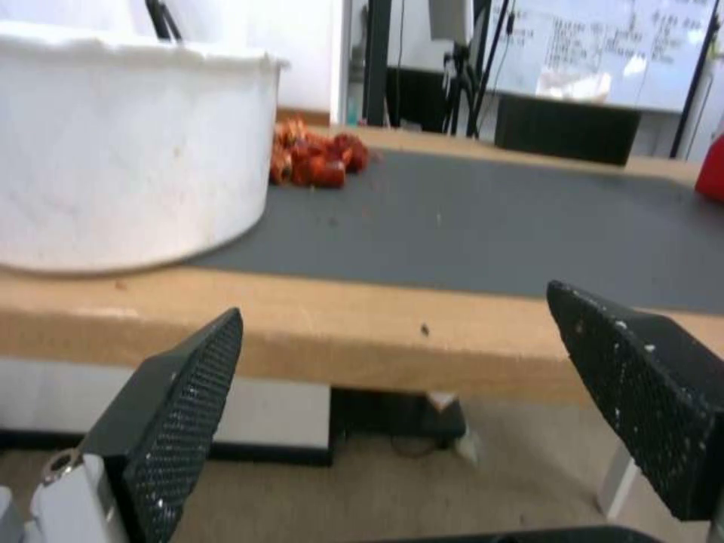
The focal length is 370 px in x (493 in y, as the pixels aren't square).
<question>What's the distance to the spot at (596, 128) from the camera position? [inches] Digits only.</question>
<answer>25.9</answer>
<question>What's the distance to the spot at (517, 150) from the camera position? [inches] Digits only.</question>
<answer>27.5</answer>
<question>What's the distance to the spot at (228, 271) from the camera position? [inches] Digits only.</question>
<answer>8.6</answer>
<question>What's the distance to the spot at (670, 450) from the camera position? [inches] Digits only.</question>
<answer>2.7</answer>
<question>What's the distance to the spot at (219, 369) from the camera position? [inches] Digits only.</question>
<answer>3.9</answer>
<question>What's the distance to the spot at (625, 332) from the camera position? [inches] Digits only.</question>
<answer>3.3</answer>
